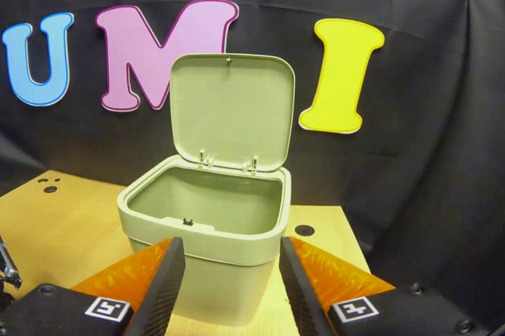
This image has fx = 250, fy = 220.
Operator: Please work out how wide the lid is. (in millimeters)
Robot: About 200 millimeters.
Operator: Estimate depth: the bin. (in millimeters)
Robot: About 230 millimeters.
